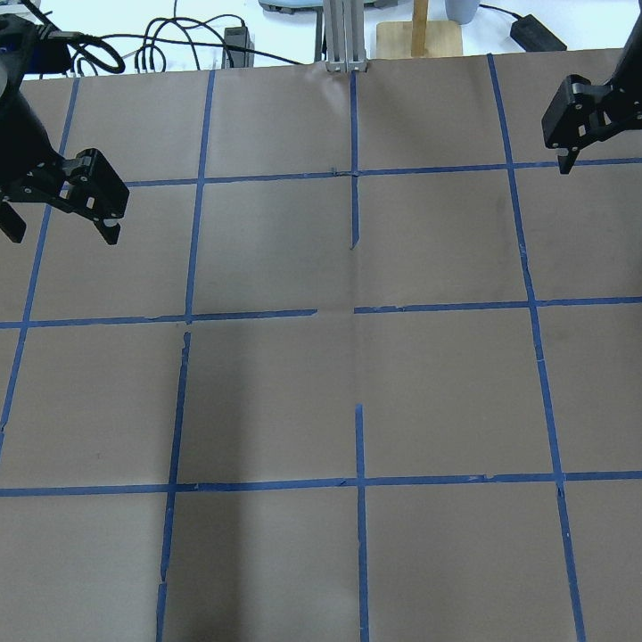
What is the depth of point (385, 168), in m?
0.983
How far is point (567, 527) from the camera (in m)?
0.749
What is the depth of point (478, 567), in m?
0.739
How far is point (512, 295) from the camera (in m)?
0.881
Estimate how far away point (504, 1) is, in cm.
122.8
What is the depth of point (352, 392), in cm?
83.4
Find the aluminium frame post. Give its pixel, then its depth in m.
(345, 46), 1.018 m
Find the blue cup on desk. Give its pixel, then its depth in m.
(462, 12), 1.179 m
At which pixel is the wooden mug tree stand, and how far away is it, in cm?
(419, 37), 114.9 cm
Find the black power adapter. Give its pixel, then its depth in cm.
(527, 31), 116.0 cm
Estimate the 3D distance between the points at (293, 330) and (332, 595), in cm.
34.5
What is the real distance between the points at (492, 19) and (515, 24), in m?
0.050
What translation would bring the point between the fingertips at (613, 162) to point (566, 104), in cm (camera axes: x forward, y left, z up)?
-8.5, 7.4, 2.4
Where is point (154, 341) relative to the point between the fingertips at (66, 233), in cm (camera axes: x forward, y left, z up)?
30.2, 0.9, -11.2
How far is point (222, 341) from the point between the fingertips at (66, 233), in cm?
32.4
